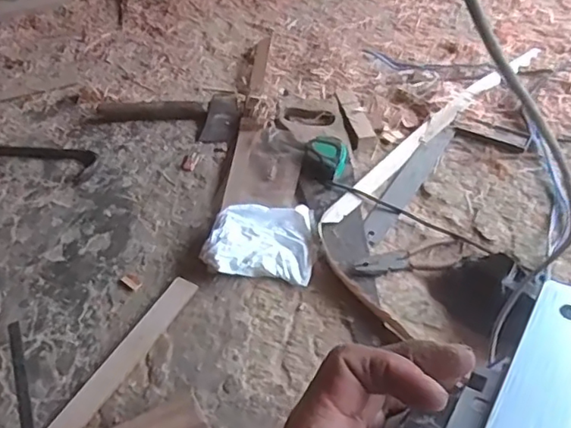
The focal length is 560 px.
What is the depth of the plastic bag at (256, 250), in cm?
83.9
